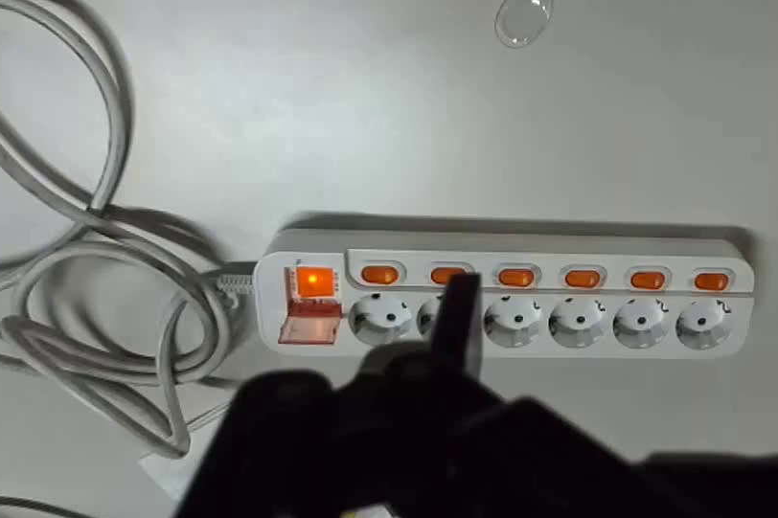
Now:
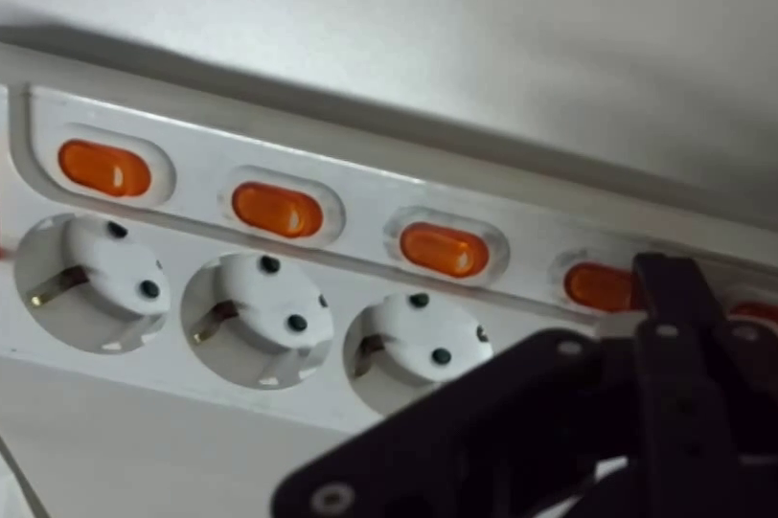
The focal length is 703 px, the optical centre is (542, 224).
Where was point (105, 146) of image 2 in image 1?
[379, 266]
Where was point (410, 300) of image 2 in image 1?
[502, 298]
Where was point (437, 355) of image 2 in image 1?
[516, 318]
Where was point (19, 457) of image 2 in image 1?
hidden
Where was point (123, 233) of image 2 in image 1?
[378, 296]
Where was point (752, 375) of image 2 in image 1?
on the gripper
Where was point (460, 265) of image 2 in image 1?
[523, 282]
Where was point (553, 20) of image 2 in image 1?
[537, 172]
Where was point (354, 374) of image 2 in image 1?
[487, 333]
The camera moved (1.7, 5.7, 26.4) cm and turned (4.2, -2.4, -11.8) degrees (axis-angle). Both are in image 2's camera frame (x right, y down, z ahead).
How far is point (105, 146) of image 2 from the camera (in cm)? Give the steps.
Match in image 1: (379, 266)
Lens distortion: small
Corrected for the turn = (379, 266) rotated by (-4.2, 2.4, 11.8) degrees = (398, 286)
Shift in x = 398 - 105 = 293 px
Pixels from centre = 398 - 542 = -144 px
Depth = (focal length * move right - pixels from centre * move ahead) / shift = (703 * 1.7 - (-144) * 26.4) / 293 = (1195.1 - (-3801.6)) / 293 = 4996.7 / 293 = 17.1 cm
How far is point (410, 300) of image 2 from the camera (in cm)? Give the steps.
Match in image 1: (502, 298)
Lens distortion: small
Corrected for the turn = (502, 298) rotated by (-4.2, 2.4, 11.8) degrees = (511, 343)
Shift in x = 511 - 410 = 101 px
Pixels from centre = 511 - 542 = -31 px
Depth = (focal length * move right - pixels from centre * move ahead) / shift = (703 * 1.7 - (-31) * 26.4) / 101 = (1195.1 - (-818.4)) / 101 = 2013.5 / 101 = 19.9 cm
